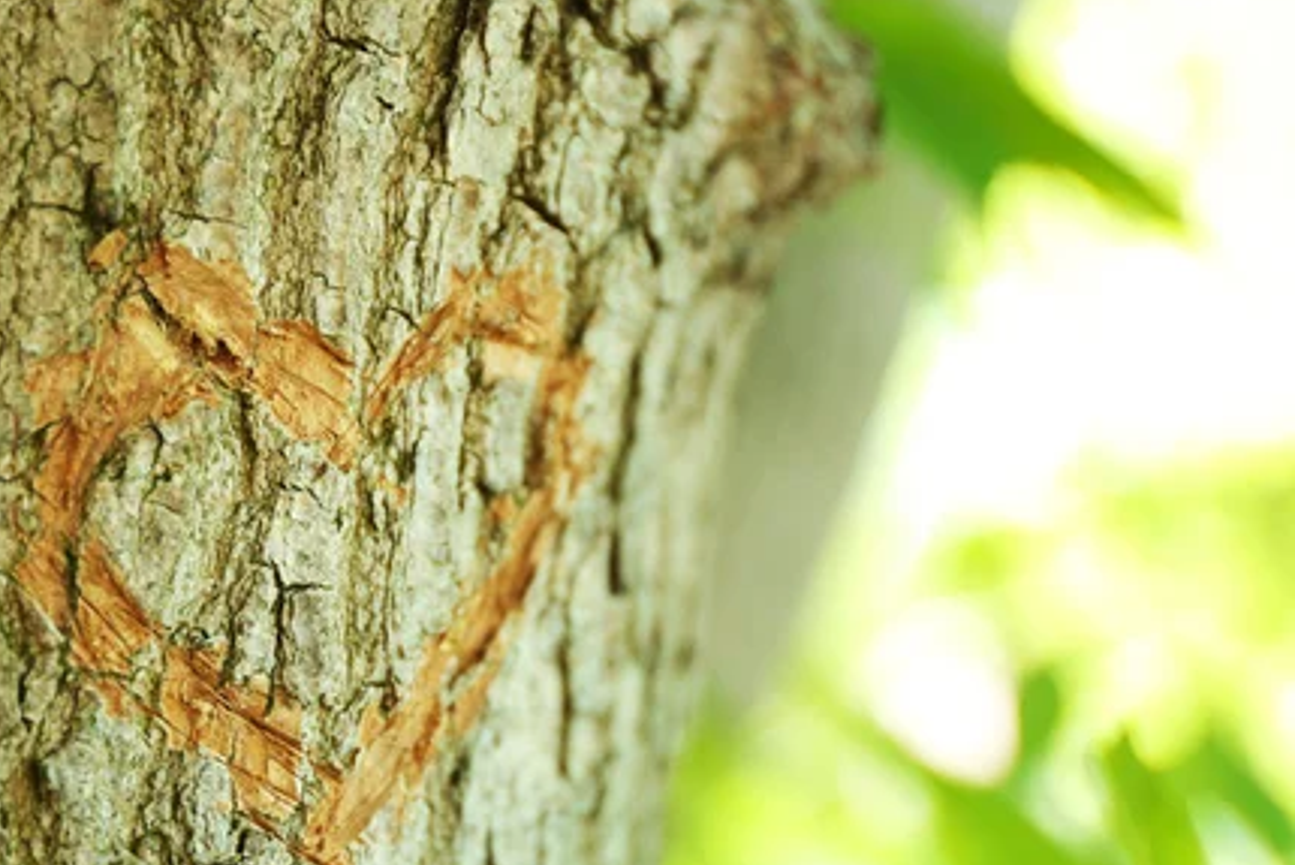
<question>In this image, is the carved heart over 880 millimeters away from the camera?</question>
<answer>No</answer>
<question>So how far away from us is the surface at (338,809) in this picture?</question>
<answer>480 millimeters</answer>
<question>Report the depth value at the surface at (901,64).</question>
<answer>610 millimeters</answer>
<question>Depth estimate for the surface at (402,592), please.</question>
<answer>480 millimeters</answer>
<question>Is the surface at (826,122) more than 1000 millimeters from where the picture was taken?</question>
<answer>No</answer>
